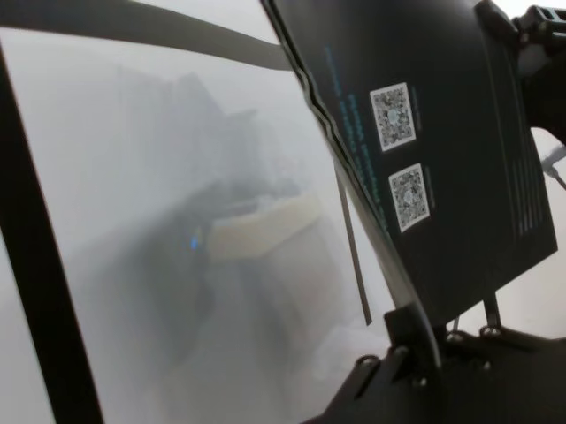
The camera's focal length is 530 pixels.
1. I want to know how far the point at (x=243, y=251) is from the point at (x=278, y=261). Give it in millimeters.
Just about 37 millimeters.
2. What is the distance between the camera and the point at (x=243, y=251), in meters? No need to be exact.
Around 0.25 meters.
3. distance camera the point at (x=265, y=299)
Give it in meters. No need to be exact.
It's 0.26 meters away.
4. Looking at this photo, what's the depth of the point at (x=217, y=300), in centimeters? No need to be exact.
It's about 22 centimeters away.
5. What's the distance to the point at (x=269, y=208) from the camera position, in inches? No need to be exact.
Depth: 11 inches.
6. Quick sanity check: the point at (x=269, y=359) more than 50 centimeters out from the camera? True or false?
false
